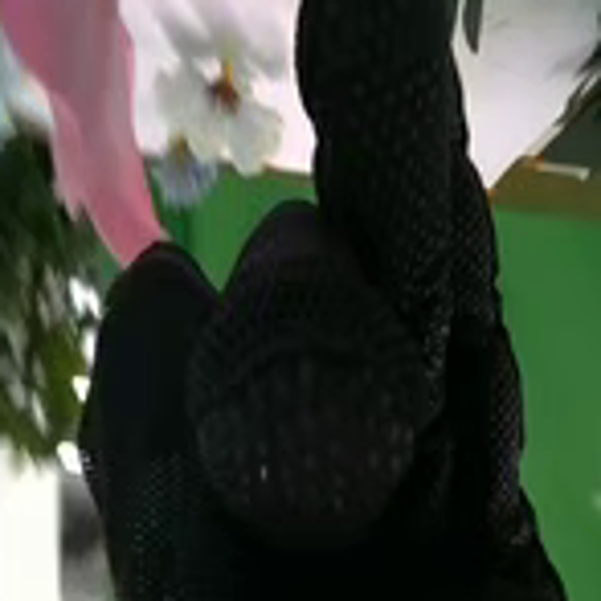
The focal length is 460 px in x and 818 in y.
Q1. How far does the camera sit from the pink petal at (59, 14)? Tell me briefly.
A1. That's 9cm.

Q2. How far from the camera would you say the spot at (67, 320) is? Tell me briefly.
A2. About 277cm.

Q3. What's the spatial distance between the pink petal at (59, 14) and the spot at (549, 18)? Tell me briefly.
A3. My estimate is 11cm.

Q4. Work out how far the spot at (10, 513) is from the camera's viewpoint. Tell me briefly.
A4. 287cm or so.

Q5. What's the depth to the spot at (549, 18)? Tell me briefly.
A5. 11cm or so.

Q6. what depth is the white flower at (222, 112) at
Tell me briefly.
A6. 17cm, roughly.

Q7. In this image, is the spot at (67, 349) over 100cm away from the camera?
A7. yes

